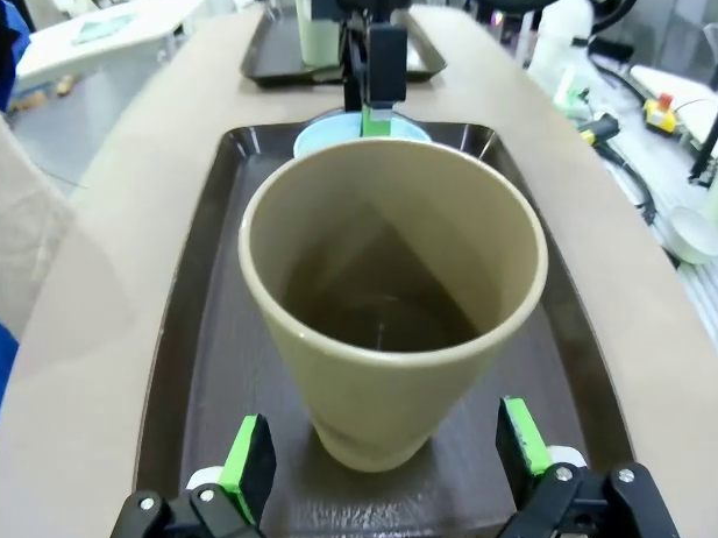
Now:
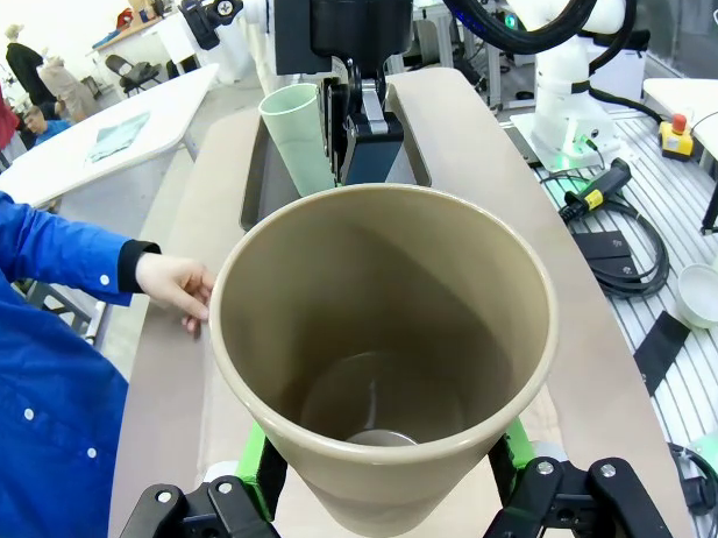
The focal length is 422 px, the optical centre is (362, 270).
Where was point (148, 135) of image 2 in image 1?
[135, 27]
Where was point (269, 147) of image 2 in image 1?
[271, 29]
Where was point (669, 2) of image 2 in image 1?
[655, 32]
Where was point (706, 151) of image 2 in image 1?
[687, 132]
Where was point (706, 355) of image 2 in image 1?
[696, 288]
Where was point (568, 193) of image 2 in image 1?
hidden
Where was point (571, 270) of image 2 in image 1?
[584, 157]
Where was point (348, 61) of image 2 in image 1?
moved
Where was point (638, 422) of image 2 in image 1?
[668, 288]
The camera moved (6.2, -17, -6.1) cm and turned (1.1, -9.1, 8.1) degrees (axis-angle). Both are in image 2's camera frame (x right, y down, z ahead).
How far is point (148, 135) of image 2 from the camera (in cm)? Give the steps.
Same point in image 1: (135, 27)
Lens distortion: too large to triangulate
Depth by eye ≈ 105.2 cm
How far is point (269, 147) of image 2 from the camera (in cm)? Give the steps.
Same point in image 1: (271, 29)
Lens distortion: too large to triangulate
Depth by eye ≈ 77.7 cm
